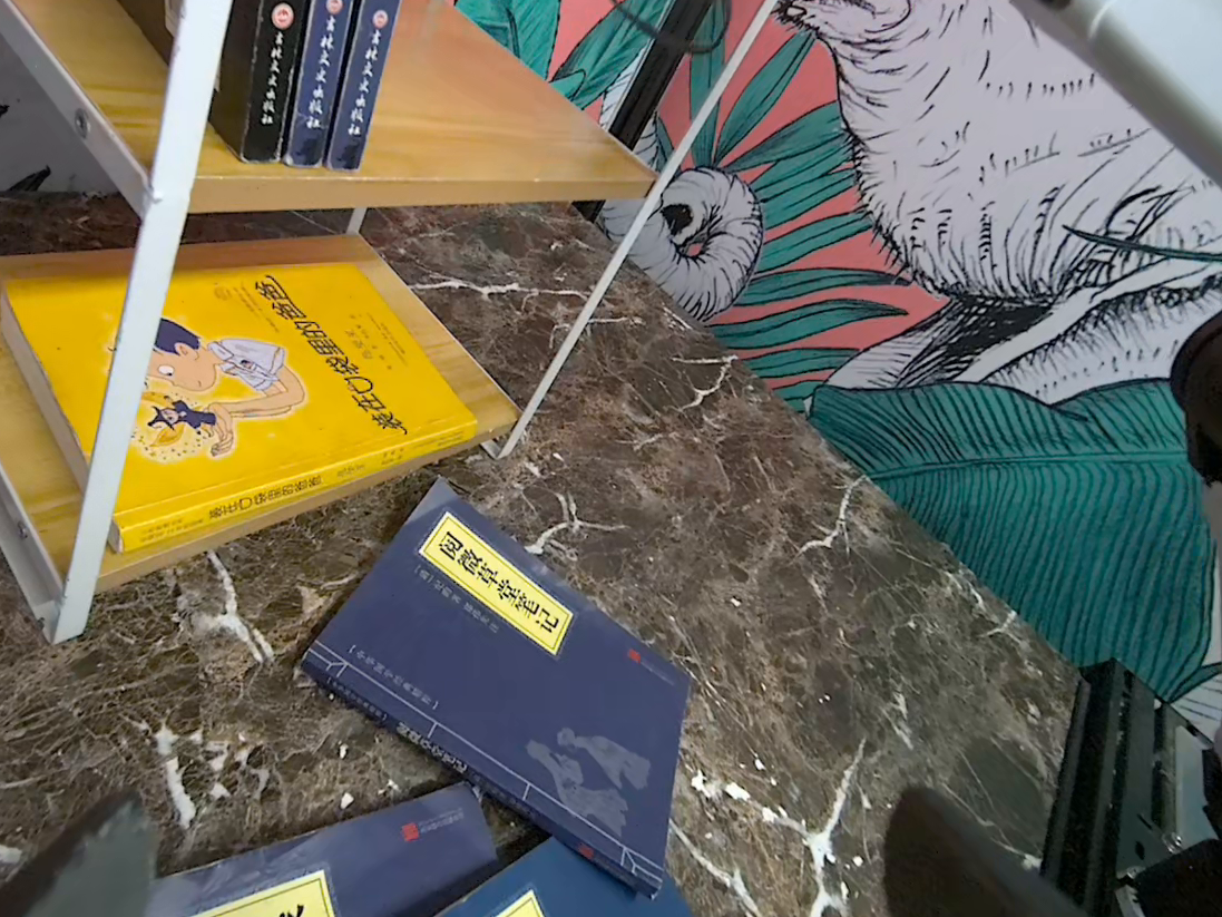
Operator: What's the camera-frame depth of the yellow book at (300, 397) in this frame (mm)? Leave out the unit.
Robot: 405
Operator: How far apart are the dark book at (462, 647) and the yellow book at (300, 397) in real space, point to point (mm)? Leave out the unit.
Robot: 151
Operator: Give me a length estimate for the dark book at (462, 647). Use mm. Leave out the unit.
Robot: 185
